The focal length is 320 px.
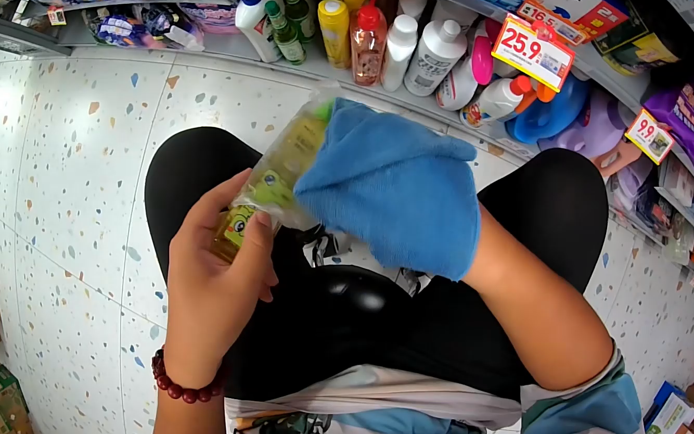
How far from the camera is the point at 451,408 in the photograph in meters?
0.308

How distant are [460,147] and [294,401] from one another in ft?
1.015

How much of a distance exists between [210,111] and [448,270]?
77.6 cm

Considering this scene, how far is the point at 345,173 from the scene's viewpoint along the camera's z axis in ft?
0.639

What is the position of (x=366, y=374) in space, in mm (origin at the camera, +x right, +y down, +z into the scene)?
(23, 177, 331)

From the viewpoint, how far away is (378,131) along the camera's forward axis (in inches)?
7.58

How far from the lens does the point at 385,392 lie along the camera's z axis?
0.317 metres

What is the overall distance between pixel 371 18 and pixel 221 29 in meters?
0.405

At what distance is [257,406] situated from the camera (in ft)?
1.073

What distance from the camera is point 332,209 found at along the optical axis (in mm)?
207

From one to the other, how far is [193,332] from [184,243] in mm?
65

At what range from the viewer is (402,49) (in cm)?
47.7

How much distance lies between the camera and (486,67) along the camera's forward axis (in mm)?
433

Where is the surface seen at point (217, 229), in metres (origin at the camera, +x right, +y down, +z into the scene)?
(-0.099, 0.009, 0.233)

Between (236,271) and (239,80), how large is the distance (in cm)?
71.7

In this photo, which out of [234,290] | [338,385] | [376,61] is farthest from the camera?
[376,61]

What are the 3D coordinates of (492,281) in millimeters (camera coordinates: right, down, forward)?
(103, 44, 206)

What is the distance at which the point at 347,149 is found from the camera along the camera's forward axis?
194 millimetres

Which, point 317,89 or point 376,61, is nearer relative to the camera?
point 317,89

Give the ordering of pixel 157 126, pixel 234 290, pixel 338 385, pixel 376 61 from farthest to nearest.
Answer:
pixel 157 126 > pixel 376 61 > pixel 338 385 > pixel 234 290

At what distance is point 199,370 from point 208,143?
236 millimetres

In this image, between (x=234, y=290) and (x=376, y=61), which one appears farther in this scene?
(x=376, y=61)

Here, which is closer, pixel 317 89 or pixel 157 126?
pixel 317 89
